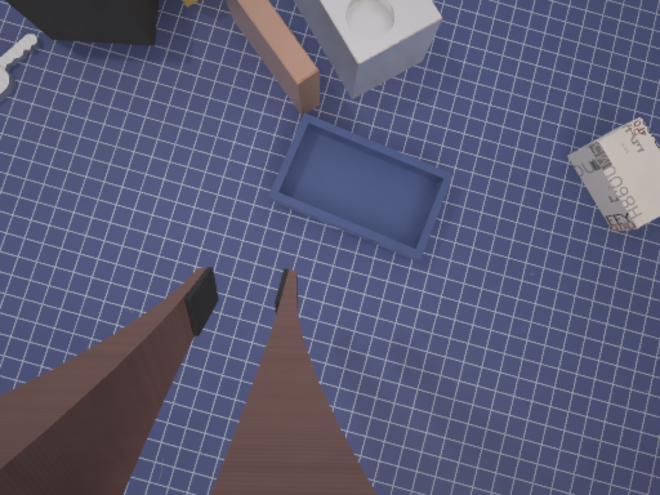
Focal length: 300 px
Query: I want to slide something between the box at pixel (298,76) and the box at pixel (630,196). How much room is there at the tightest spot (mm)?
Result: 152 mm
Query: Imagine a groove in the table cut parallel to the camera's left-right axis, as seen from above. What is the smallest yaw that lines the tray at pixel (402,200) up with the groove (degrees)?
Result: 22 degrees
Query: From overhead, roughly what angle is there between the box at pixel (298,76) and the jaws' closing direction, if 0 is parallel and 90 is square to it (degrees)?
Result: 54 degrees
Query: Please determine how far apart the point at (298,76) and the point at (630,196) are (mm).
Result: 190 mm
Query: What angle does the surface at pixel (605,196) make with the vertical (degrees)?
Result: 0 degrees
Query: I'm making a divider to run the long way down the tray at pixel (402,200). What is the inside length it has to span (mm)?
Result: 81 mm
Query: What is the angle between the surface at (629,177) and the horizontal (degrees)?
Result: 0 degrees
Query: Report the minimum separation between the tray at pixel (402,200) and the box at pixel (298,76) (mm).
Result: 4 mm
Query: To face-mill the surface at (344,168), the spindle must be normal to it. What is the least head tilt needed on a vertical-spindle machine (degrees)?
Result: 0 degrees
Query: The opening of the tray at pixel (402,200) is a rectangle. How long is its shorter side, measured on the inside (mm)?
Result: 43 mm
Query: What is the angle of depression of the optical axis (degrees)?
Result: 86 degrees
